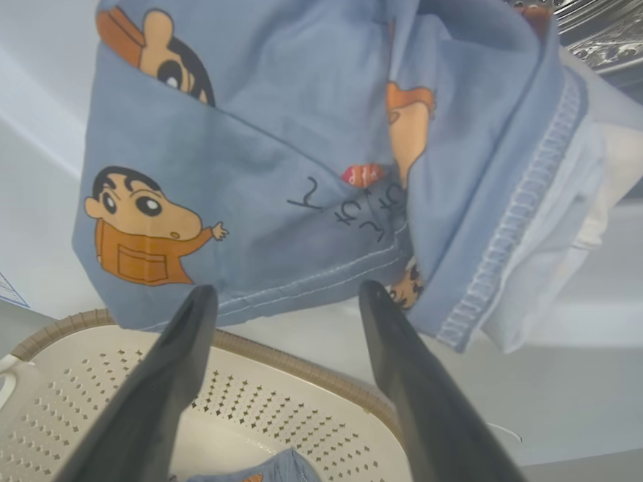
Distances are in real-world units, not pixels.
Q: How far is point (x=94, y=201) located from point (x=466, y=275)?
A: Roughly 12.0 cm
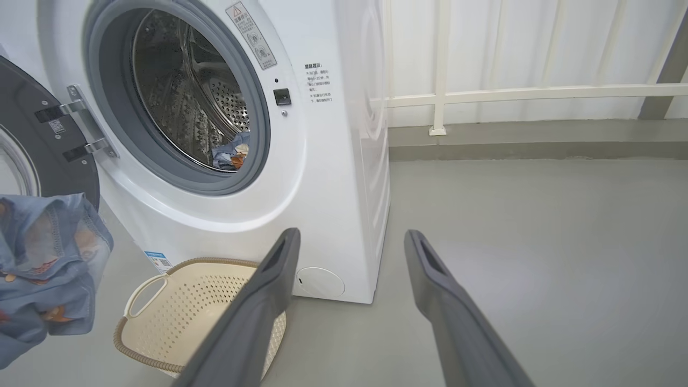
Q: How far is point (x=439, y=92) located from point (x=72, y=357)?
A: Roughly 139.5 cm
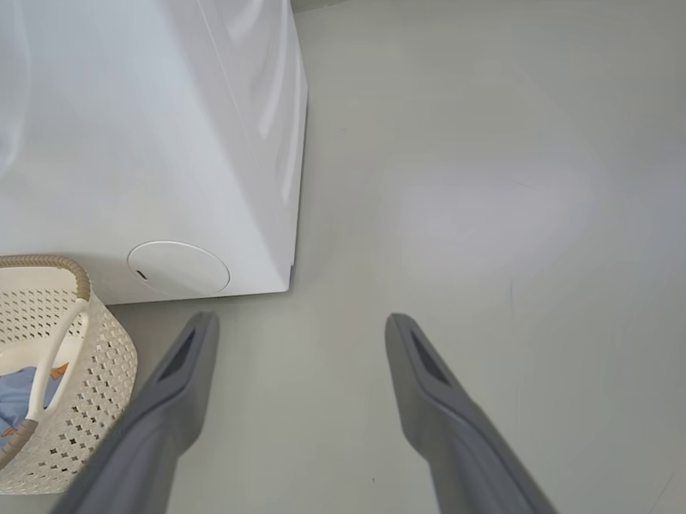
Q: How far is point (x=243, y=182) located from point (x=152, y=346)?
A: Roughly 25.8 cm
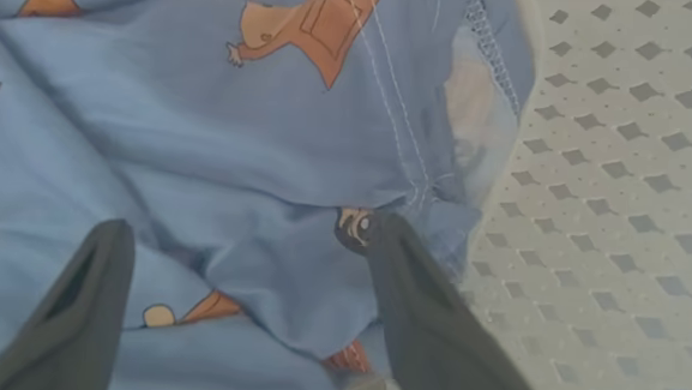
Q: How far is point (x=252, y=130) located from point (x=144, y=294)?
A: Roughly 4.9 cm
